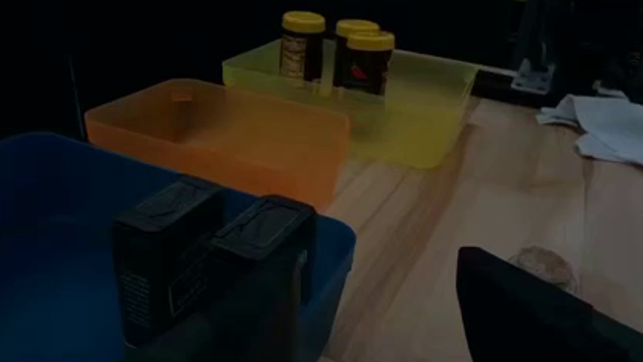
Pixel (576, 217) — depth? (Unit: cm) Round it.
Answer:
44 centimeters
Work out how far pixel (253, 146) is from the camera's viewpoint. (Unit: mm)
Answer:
491 millimeters
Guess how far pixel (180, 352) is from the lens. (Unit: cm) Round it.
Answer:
6 centimeters
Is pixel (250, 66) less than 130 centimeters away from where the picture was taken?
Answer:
Yes
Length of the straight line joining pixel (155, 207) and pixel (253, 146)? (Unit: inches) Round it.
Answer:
9 inches
